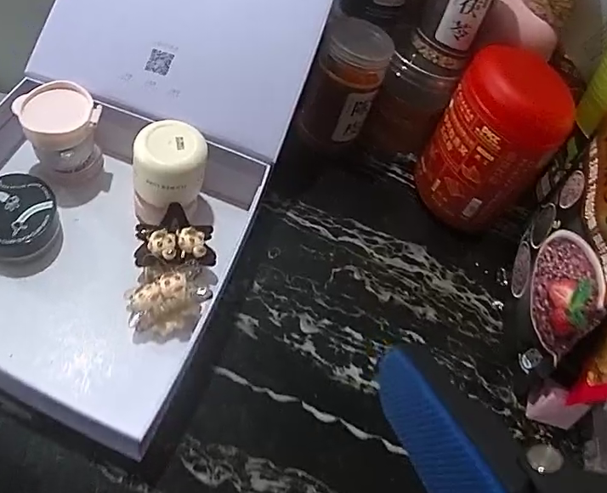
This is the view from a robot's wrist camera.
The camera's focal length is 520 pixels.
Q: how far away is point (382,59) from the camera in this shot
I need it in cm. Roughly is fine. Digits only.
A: 42
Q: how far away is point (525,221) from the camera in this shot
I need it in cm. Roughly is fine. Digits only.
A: 49
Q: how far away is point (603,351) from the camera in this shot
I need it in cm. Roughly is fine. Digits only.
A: 37
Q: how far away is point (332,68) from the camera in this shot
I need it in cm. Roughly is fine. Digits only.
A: 42
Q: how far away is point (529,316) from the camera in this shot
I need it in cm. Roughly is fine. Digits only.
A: 41
